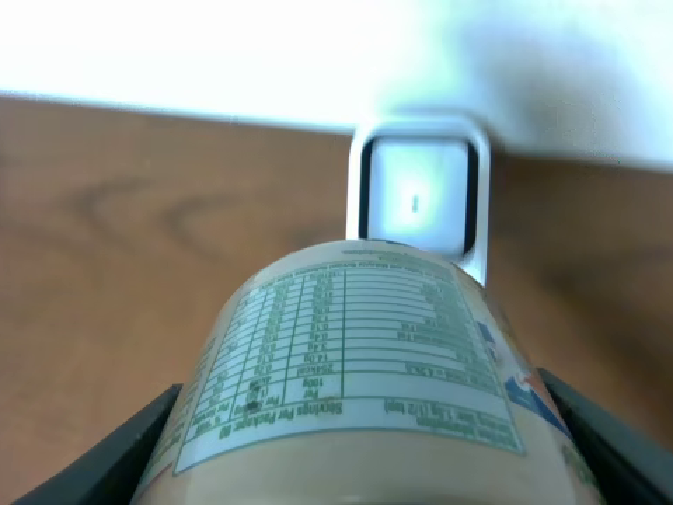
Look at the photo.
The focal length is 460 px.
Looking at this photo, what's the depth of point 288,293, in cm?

around 8.4 centimeters

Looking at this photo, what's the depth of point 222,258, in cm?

around 36.8 centimeters

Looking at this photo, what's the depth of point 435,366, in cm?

around 6.5 centimeters

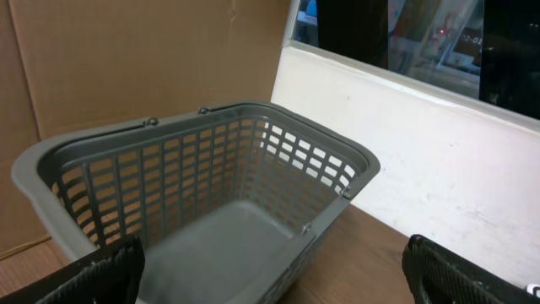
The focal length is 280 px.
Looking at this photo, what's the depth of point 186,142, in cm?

around 45.9 centimeters

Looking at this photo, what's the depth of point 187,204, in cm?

around 53.2 centimeters

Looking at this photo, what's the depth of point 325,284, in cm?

around 55.3 centimeters

